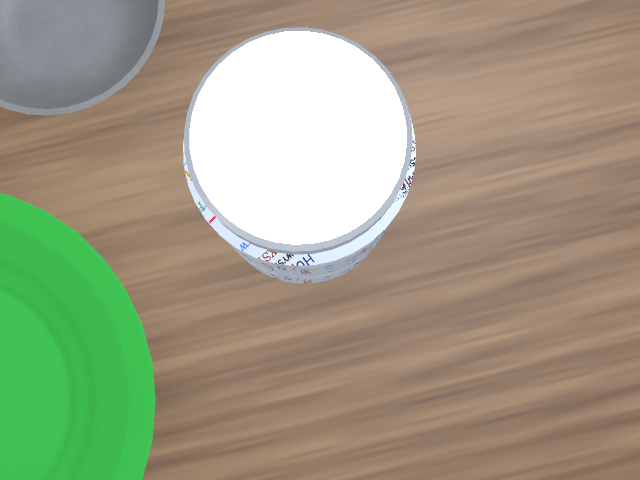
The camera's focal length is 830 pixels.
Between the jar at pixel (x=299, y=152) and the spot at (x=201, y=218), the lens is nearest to the jar at pixel (x=299, y=152).
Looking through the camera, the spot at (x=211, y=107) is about 268 millimeters away.
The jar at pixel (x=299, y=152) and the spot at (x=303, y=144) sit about 3 millimeters from each other.
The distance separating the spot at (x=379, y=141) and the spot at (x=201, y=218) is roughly 153 millimeters.
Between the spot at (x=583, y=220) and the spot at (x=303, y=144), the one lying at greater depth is the spot at (x=583, y=220).
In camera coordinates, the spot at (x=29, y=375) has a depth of 386 millimeters.
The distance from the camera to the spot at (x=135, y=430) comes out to 370 millimeters.
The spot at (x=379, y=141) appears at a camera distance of 267 millimeters.
